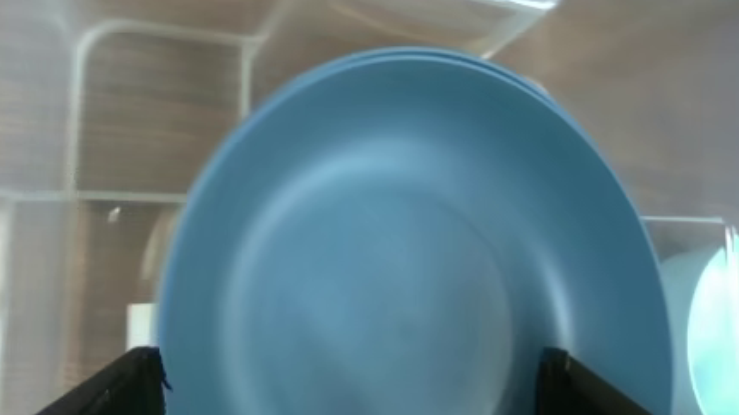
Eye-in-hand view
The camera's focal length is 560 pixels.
pixel of the blue bowl: <402, 295>
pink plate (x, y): No pink plate in view
